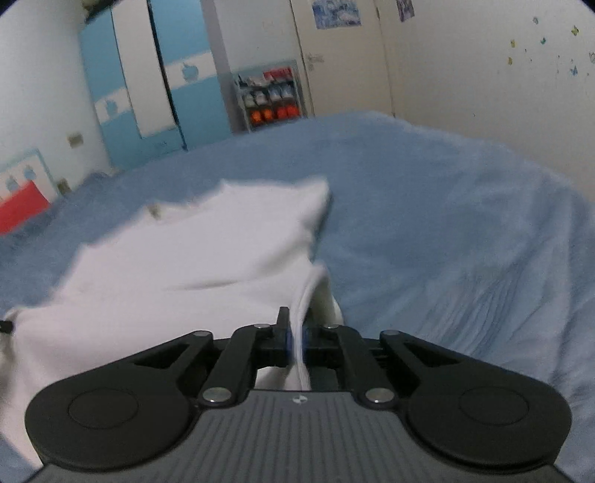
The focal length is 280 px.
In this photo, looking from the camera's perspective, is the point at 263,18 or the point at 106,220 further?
the point at 263,18

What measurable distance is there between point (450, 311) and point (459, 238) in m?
0.093

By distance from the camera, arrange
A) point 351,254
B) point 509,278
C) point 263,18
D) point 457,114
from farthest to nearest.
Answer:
point 263,18, point 457,114, point 351,254, point 509,278

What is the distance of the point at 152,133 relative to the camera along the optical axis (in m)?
1.876

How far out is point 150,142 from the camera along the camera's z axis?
1.916m

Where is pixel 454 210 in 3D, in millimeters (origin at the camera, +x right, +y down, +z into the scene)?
(182, -52, 288)

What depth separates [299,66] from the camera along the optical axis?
6.738ft

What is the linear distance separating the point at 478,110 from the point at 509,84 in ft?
1.081

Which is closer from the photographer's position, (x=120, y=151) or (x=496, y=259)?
(x=496, y=259)

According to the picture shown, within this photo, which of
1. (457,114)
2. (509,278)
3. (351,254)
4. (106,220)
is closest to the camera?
(509,278)

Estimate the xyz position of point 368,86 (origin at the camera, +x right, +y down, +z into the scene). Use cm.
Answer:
(62.7, -155.1, 214.8)

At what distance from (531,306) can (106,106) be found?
2747 mm

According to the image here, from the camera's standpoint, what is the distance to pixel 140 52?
1.457m

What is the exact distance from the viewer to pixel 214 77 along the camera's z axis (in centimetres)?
167.5

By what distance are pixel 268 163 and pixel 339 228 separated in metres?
0.367

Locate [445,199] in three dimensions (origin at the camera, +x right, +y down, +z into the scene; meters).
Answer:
(0.184, -0.070, 0.313)

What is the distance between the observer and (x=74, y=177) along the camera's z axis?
1560mm

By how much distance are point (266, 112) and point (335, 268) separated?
2240mm

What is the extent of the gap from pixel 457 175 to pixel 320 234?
0.235 metres

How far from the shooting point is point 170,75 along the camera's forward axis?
162.0 centimetres

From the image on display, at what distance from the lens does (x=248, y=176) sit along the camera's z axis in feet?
1.901

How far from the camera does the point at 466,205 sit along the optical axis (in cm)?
29.0

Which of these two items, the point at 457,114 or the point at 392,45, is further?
the point at 392,45
